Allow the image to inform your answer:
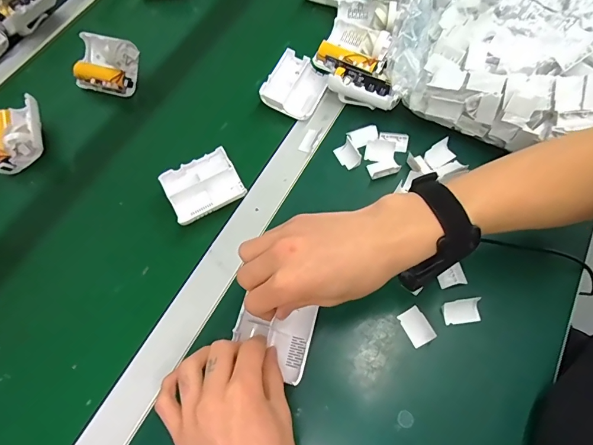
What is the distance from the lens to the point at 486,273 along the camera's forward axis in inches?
14.84

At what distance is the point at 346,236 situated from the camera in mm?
286

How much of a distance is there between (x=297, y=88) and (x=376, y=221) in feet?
0.863

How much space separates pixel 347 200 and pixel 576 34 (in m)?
0.274

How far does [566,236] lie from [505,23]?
0.711ft

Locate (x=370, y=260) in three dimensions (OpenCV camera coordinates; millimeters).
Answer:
(53, 27, 280)

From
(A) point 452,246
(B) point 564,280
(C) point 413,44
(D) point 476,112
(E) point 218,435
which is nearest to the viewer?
(E) point 218,435

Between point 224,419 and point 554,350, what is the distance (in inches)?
11.36

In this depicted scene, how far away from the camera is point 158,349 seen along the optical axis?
0.366m

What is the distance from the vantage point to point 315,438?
33.0 centimetres

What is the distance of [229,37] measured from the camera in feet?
1.963

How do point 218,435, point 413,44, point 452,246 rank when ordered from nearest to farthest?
point 218,435 < point 452,246 < point 413,44

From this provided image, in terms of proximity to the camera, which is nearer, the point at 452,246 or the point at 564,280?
the point at 452,246

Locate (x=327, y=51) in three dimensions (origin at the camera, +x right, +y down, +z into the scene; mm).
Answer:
(37, -202, 460)

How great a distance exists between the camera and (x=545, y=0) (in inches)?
14.94

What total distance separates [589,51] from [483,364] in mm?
304

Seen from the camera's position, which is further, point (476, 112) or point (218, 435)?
point (476, 112)

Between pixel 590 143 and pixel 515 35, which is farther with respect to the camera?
pixel 515 35

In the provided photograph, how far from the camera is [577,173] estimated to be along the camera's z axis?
28.8 cm

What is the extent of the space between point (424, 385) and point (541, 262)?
0.163 meters

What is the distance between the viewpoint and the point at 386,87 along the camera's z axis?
42.7 centimetres

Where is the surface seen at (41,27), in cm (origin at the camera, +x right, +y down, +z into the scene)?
(-38.0, -29.0, 58.0)

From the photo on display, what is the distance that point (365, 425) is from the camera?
0.334 meters
